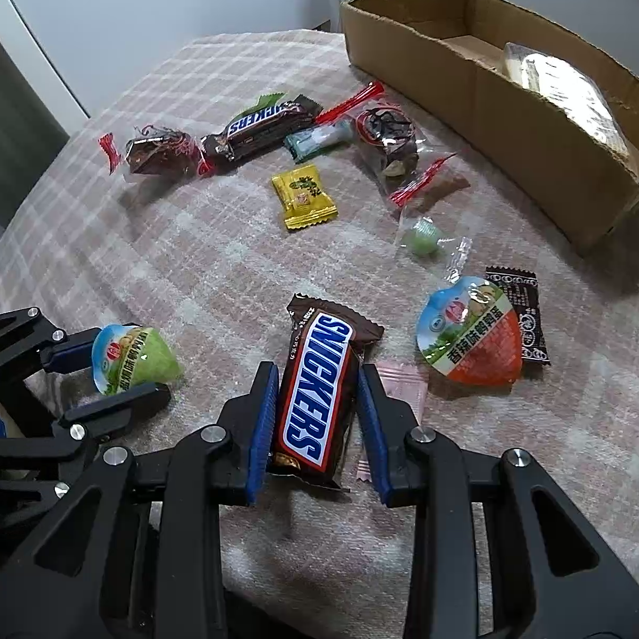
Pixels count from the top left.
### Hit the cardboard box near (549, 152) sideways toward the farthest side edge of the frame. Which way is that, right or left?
left

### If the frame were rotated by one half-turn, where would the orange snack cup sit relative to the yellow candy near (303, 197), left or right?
left

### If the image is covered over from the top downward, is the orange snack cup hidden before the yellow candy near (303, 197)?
no

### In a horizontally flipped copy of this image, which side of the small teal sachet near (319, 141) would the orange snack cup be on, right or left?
left

